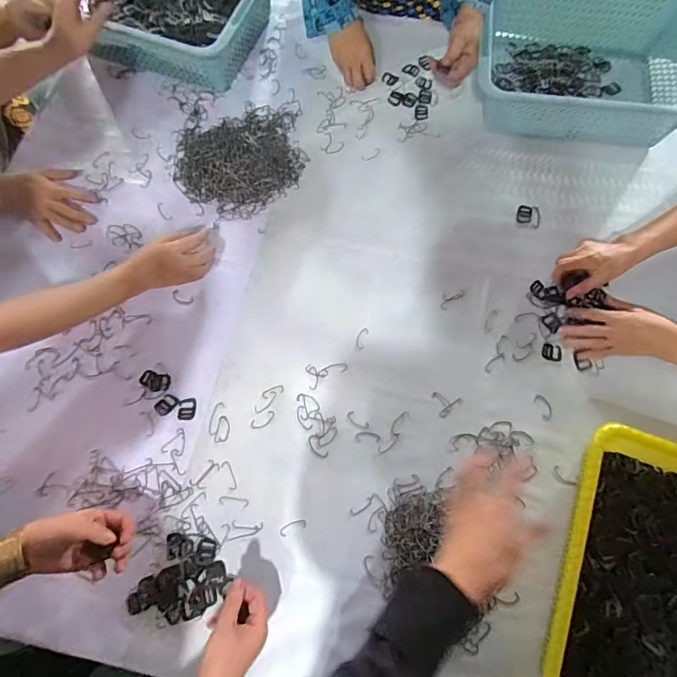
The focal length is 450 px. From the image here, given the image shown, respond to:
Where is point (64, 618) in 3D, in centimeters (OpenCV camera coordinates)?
(-38.1, 39.1, 66.4)

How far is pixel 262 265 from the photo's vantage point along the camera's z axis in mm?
780

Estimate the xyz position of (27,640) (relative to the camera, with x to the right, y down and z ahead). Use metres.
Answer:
(-0.428, 0.417, 0.662)

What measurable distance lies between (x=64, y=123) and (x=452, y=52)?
0.765 metres

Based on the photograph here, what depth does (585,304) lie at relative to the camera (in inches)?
29.00

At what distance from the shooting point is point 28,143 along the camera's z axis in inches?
36.43

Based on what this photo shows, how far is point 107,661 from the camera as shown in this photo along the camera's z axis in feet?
2.094

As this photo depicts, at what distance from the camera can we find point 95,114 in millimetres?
927

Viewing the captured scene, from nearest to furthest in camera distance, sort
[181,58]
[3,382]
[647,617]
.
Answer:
1. [647,617]
2. [3,382]
3. [181,58]

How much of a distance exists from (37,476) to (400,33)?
1.043 m

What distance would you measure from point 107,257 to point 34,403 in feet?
0.868

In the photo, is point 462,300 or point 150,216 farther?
point 150,216

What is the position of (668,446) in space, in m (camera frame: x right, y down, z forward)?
(0.444, 0.144, 0.582)

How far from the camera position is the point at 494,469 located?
66.3 centimetres

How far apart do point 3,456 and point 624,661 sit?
91.4 centimetres

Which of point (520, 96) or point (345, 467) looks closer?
point (345, 467)

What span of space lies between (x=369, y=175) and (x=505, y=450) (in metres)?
0.533

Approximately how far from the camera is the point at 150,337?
0.760 meters

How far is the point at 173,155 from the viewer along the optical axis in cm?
86.6

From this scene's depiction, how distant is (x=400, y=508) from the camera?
65.6 cm

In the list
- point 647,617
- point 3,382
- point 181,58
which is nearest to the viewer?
point 647,617

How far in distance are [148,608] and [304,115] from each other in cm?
86.2

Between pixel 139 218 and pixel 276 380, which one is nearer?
pixel 276 380
